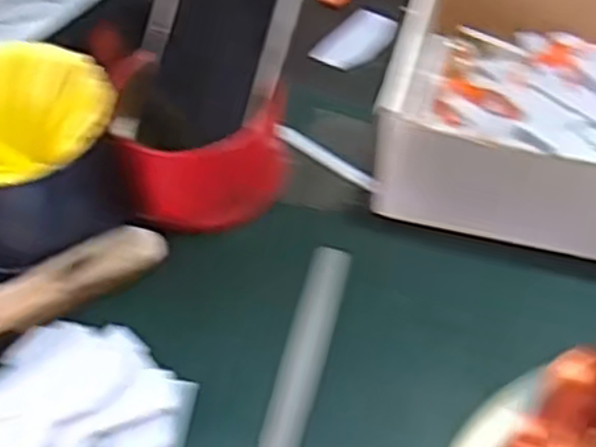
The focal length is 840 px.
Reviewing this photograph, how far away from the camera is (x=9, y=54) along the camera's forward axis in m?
0.47

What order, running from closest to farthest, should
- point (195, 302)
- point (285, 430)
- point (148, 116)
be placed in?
point (285, 430), point (195, 302), point (148, 116)

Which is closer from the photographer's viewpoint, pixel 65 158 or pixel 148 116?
pixel 65 158

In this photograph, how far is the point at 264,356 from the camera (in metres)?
0.45

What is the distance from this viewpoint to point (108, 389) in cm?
42.8

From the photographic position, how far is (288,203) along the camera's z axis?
534 millimetres

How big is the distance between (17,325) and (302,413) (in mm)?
155

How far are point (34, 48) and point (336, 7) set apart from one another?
271 millimetres

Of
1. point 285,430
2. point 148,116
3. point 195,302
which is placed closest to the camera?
point 285,430

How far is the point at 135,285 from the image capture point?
0.47m

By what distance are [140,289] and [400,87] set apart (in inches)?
7.23

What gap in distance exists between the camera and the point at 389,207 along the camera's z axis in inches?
19.88

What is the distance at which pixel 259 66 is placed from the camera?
1.616ft

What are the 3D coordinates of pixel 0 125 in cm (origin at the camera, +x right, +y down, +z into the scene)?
(-16.3, -5.4, 46.2)

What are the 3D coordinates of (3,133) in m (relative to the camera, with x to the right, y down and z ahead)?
(-0.161, -0.049, 0.461)

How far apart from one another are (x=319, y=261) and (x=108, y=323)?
122 millimetres

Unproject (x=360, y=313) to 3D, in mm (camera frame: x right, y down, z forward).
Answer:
(35, 49, 467)

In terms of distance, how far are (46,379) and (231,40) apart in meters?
0.22

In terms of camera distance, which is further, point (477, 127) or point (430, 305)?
point (477, 127)

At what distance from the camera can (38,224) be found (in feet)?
1.57

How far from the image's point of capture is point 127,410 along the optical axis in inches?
16.65

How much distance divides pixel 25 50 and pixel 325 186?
194 millimetres

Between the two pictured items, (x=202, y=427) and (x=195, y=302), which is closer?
(x=202, y=427)
